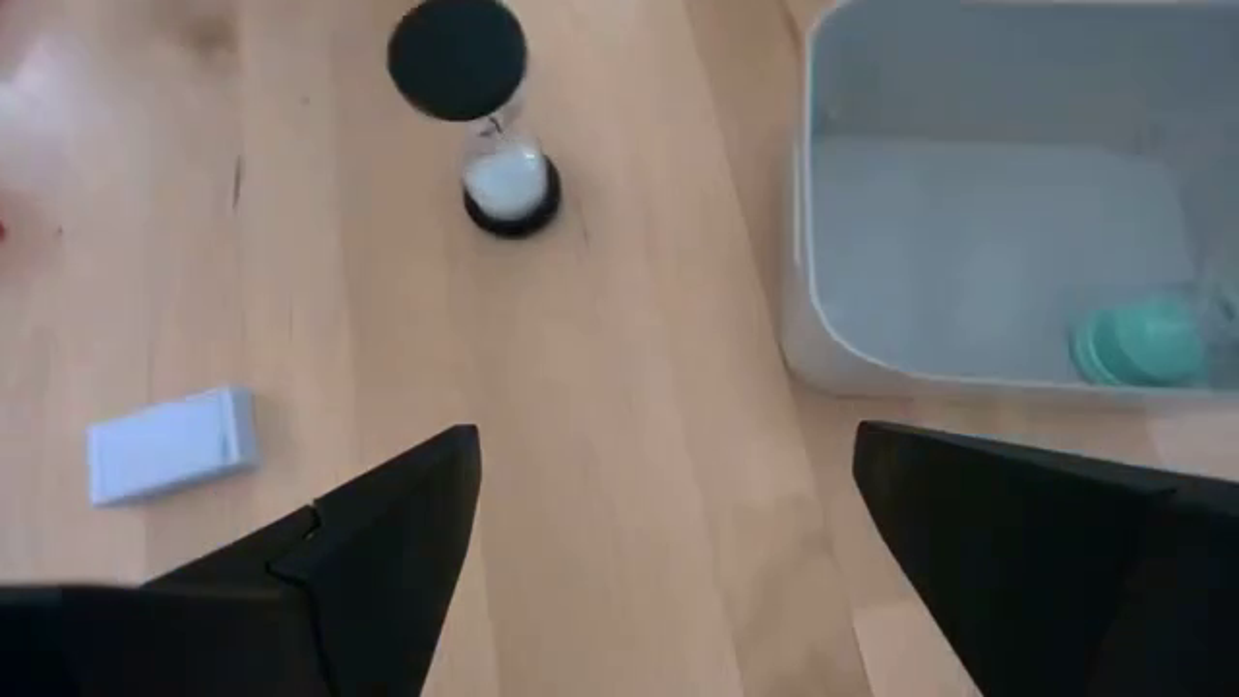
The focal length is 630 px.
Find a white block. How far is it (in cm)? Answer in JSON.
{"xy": [179, 444], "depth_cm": 26.0}
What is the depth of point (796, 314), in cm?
23.0
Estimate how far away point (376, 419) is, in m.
0.276
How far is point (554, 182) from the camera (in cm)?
29.7
